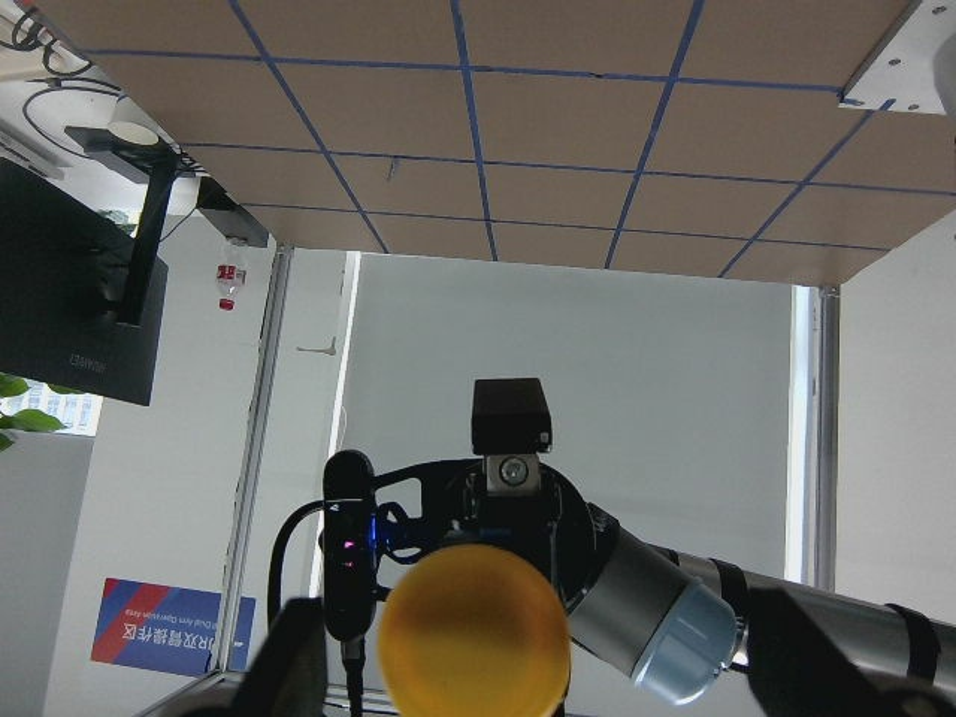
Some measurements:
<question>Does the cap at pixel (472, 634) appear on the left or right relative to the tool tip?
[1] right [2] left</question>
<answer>2</answer>
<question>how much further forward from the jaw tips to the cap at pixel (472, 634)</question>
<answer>0.014 m</answer>
